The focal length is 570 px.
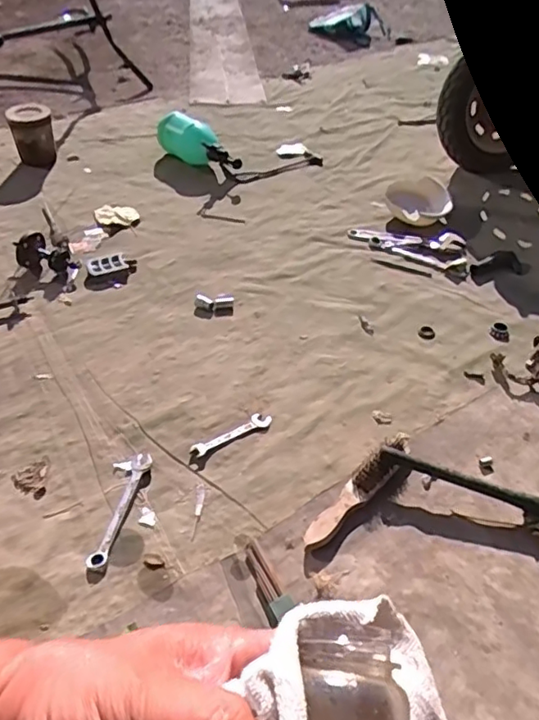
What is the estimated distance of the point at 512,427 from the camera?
998mm

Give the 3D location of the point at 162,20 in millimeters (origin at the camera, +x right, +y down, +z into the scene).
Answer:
(-416, -1318, 2210)

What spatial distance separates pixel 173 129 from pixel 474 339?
0.97 meters

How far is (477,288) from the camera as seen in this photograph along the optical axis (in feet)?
4.17

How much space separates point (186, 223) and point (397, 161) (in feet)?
2.21

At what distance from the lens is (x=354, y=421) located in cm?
101.2

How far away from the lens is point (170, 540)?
0.84m

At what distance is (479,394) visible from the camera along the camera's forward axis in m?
1.05

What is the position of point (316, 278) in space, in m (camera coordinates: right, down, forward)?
(0.107, -0.185, 1.291)

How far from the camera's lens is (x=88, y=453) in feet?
3.20

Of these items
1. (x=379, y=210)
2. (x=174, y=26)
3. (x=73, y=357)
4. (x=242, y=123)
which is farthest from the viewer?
(x=174, y=26)

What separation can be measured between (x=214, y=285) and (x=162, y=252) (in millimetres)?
172

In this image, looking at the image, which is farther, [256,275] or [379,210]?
[379,210]

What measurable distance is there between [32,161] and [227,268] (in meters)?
0.85

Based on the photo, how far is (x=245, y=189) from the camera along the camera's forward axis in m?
1.54

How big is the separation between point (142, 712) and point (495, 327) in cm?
112.1

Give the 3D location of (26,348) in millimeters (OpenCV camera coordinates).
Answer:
(-491, -22, 1148)

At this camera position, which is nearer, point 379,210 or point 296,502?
point 296,502

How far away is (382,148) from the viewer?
5.625ft

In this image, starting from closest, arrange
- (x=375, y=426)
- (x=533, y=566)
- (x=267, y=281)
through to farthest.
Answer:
(x=533, y=566), (x=375, y=426), (x=267, y=281)

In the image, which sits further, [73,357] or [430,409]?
[73,357]

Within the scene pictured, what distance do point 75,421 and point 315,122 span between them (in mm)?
1273

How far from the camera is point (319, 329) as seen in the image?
117.4cm
